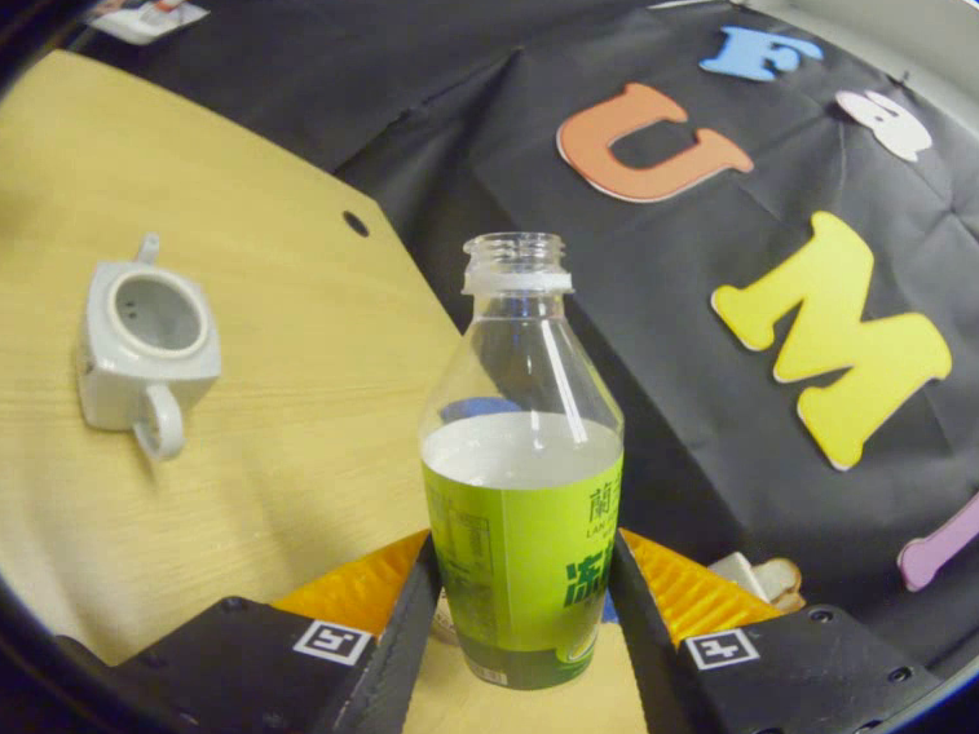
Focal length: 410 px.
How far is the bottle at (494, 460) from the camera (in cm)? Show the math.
True span ≈ 5.4 cm
Edges: (422, 460), (621, 460)
Span in the image = 621 − 422 = 199 px
Distance = focal length × true span / span in the image = 410 × 5.4 / 199 = 11.1 cm
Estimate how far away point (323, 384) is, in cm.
30.7
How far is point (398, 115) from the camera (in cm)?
76.4
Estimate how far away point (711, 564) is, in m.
0.485
